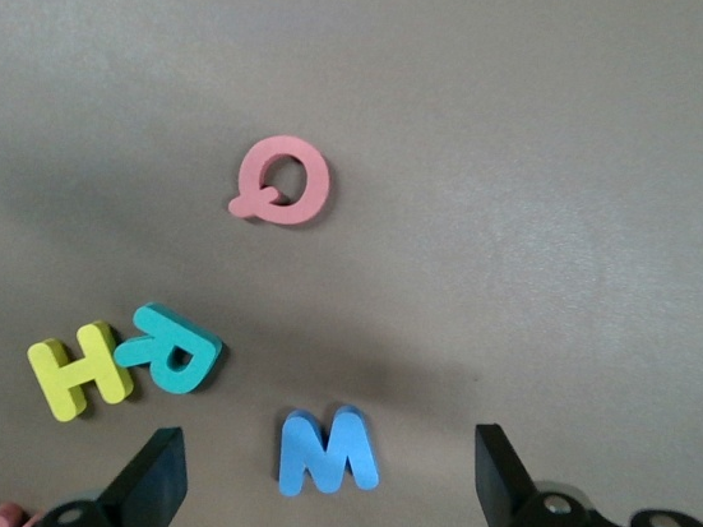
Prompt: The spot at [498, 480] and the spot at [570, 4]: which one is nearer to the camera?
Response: The spot at [498, 480].

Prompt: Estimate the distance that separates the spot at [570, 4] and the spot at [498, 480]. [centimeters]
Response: 16.7 cm.

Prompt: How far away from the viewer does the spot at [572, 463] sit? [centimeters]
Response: 19.5 cm.

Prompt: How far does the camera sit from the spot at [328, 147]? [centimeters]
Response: 18.6 cm.

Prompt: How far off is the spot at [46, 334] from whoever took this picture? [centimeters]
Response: 19.5 cm.

